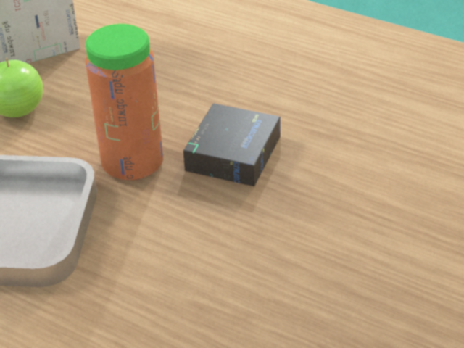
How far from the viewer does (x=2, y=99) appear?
0.967m

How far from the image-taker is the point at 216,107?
960mm

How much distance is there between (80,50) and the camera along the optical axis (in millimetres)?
1098

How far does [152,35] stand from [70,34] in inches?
3.86

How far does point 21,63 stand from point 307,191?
333mm

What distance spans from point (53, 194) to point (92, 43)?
0.159 meters

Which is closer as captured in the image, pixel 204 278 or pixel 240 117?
pixel 204 278

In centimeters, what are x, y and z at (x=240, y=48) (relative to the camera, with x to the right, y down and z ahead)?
(1.0, -14.6, 109.1)

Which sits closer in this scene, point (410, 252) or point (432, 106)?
point (410, 252)

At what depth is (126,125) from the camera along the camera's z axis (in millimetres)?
868

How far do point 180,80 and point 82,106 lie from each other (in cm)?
11.4

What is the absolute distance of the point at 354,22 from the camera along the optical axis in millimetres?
1128

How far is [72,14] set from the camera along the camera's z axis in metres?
1.068

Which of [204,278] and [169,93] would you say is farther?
[169,93]

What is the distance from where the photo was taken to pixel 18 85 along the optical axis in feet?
3.169

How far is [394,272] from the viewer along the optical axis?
81.9cm

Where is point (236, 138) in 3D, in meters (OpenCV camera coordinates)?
(0.005, -0.035, 0.921)
